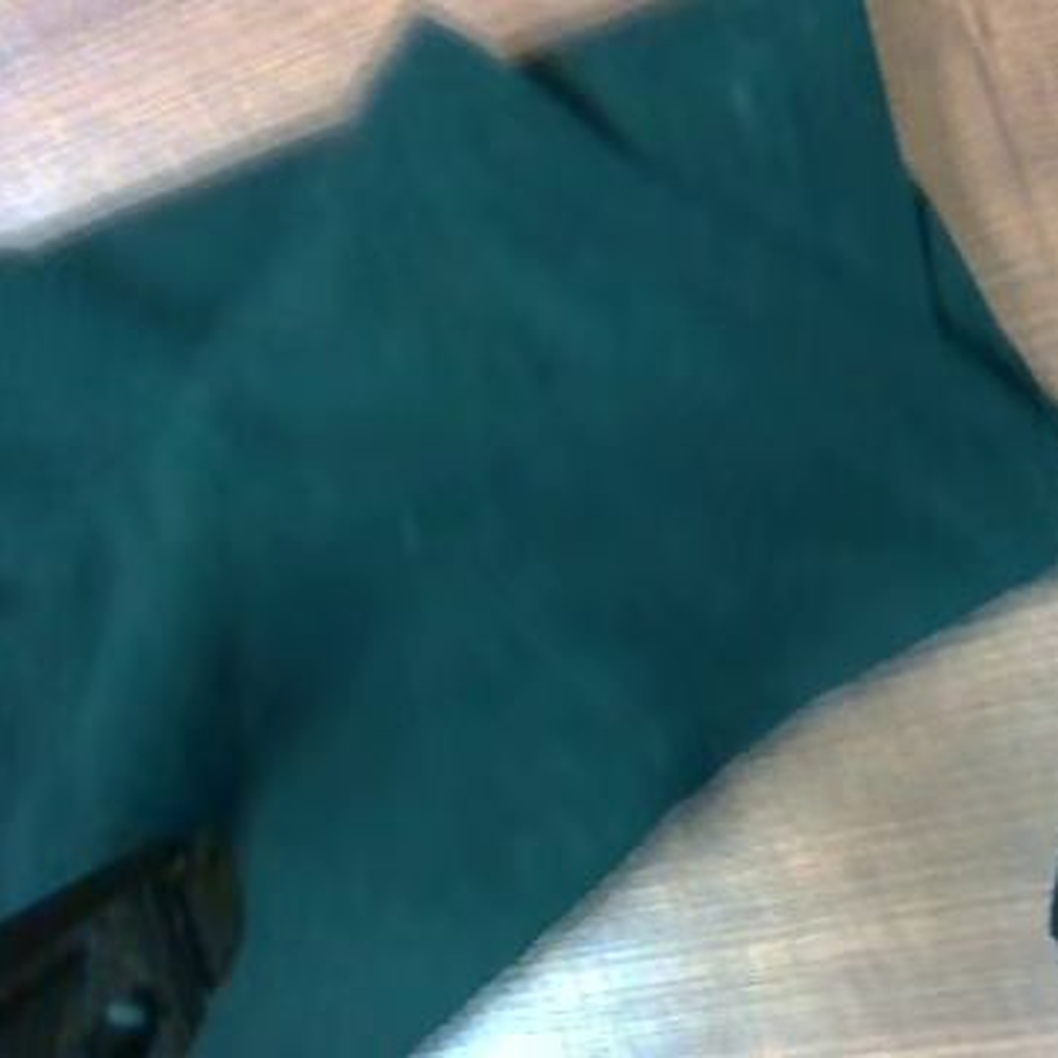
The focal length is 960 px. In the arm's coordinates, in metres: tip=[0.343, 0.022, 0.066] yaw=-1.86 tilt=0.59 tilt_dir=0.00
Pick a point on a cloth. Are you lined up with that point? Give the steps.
Cloth: pixel (333, 515)
Where the gripper would land: (726, 779)
Error right in the image ≈ -0.077 m
Error up in the image ≈ 0.049 m
Image right, in the arm's axes = (cos(yaw), sin(yaw)) = (cos(-1.86), sin(-1.86)) = (-0.285, -0.958)
Image up, in the arm's axes = (-sin(yaw), cos(yaw)) = (0.958, -0.285)
Move = error right * image right + error up * image up = -0.077 * (-0.285, -0.958) + 0.049 * (0.958, -0.285) = (0.069, 0.060) m
Target = tip + move = (0.343, 0.022) + (0.069, 0.060) = (0.412, 0.082) m
Length of the move = sqrt(0.069^2 + 0.060^2) = 0.091 m
Lined up (within 0.02 m)? 0.091 >= 0.02, so no
